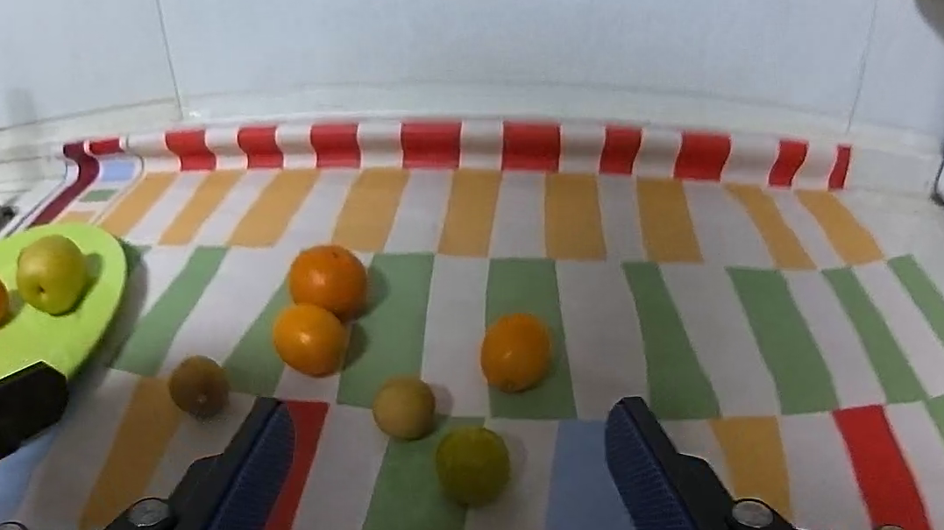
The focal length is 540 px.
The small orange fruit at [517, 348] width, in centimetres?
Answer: 3.1 centimetres
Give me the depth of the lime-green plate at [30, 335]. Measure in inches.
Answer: 10.2 inches
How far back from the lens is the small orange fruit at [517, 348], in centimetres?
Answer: 22.9 centimetres
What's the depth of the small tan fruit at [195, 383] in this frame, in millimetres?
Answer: 216 millimetres
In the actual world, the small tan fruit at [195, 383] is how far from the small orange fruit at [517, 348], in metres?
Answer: 0.143 metres
